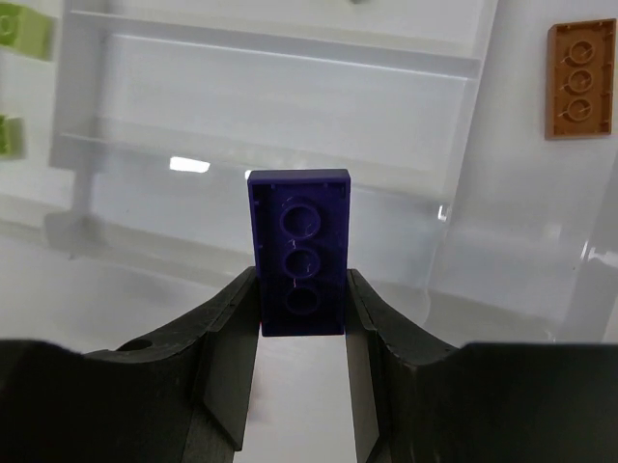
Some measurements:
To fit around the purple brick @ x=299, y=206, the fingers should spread 3.1cm.
